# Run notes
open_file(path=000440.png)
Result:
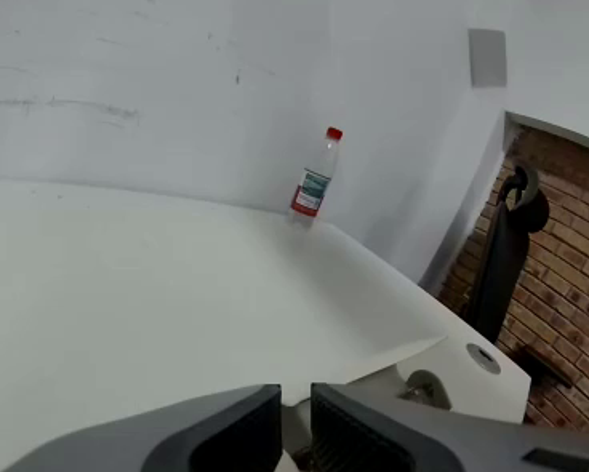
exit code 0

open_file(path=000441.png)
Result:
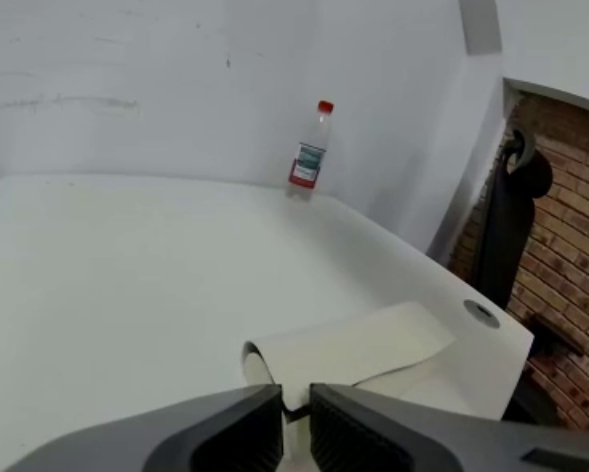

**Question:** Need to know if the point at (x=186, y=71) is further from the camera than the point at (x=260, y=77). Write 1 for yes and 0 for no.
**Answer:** 0

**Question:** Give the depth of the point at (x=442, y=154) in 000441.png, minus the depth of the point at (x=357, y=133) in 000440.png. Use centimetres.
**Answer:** 24.8

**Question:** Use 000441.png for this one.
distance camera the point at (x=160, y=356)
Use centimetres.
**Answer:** 14.2

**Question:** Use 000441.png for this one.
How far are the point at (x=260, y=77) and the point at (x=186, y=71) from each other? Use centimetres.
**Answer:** 16.2

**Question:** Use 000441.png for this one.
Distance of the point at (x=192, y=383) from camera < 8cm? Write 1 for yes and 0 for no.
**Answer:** 0

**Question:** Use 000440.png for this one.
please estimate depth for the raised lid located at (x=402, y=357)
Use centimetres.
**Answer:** 24.5

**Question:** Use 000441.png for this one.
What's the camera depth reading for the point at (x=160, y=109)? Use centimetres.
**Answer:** 43.5

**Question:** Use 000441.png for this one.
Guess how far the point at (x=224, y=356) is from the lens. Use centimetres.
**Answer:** 15.9

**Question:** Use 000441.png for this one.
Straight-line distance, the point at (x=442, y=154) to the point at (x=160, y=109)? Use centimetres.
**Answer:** 100.1

